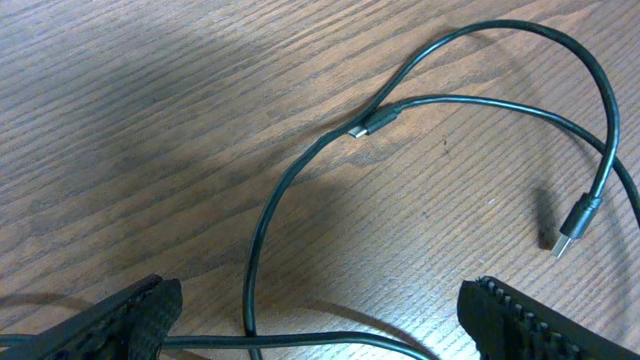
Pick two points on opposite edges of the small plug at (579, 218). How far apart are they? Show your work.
Actual span ≈ 3.5 cm
Edges: (557, 256), (592, 197)
Apparent span = √((592 - 557)² + (256 - 197)²) = 69 px
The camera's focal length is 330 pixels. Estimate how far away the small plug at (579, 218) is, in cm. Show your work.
Distance = focal length × actual span / apparent span = 330 × 3.5 / 69 = 16.7 cm
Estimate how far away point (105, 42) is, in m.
0.186
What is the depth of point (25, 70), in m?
0.178
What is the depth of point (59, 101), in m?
0.175
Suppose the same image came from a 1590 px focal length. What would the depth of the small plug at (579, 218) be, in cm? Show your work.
Distance = focal length × actual span / apparent span = 1590 × 3.5 / 69 = 80.7 cm
